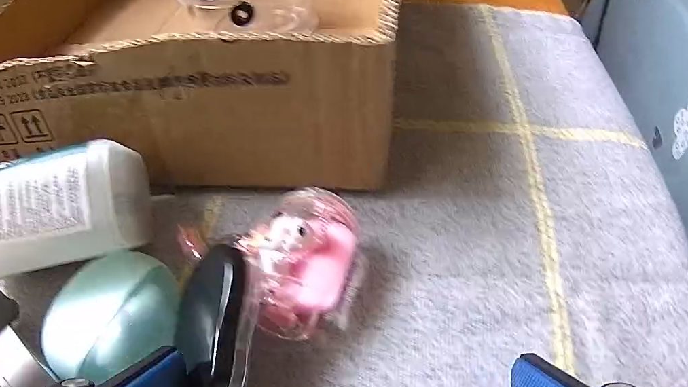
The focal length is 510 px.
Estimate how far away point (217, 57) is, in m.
0.17
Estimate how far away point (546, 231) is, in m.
0.21
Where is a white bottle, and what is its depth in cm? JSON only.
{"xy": [79, 202], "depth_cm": 15.4}
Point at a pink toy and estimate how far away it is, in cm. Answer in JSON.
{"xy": [305, 251], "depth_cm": 17.6}
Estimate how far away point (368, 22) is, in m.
0.31
